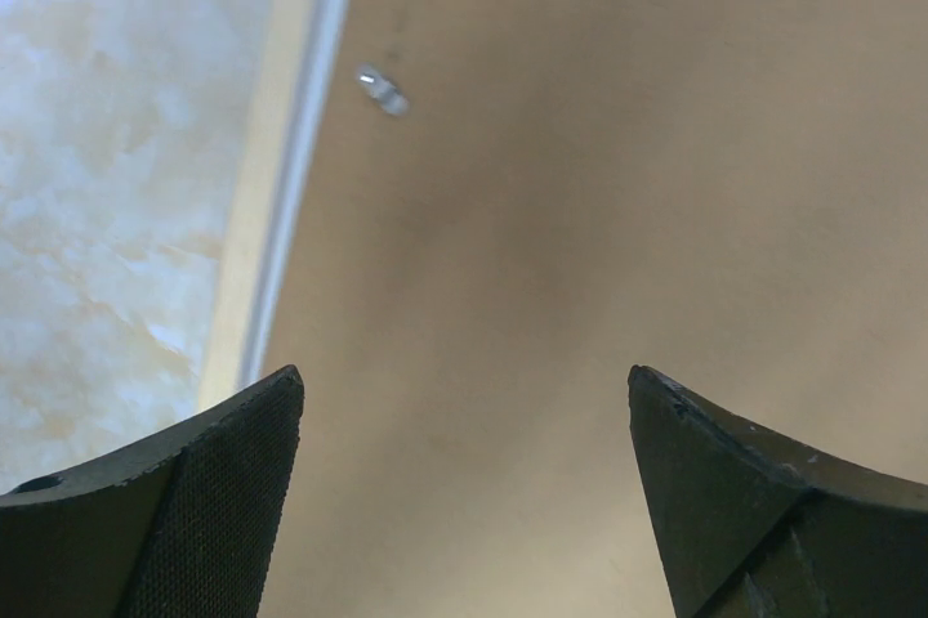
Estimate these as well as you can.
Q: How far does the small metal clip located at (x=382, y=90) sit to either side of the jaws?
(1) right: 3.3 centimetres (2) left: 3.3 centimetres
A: 2
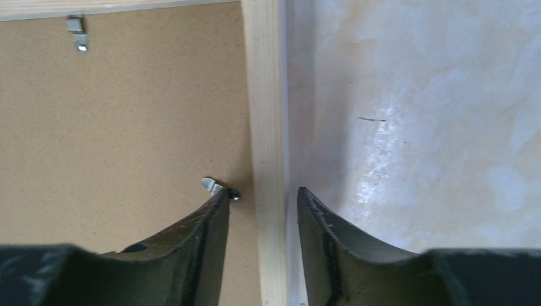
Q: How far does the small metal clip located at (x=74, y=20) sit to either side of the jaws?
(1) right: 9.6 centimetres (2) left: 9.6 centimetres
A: 2
